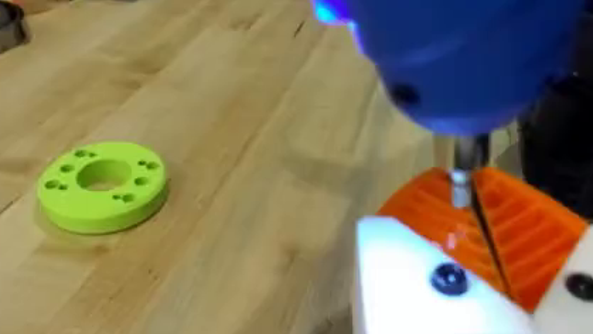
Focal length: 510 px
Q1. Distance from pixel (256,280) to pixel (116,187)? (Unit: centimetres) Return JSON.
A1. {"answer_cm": 14.2}

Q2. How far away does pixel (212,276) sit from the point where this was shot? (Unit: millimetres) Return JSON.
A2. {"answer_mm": 349}

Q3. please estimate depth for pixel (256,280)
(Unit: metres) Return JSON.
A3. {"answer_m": 0.347}

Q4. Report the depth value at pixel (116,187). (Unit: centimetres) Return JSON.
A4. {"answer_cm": 41.1}

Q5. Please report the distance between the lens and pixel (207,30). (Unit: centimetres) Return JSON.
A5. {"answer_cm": 64.5}

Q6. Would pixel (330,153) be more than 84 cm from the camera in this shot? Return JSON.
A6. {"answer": false}

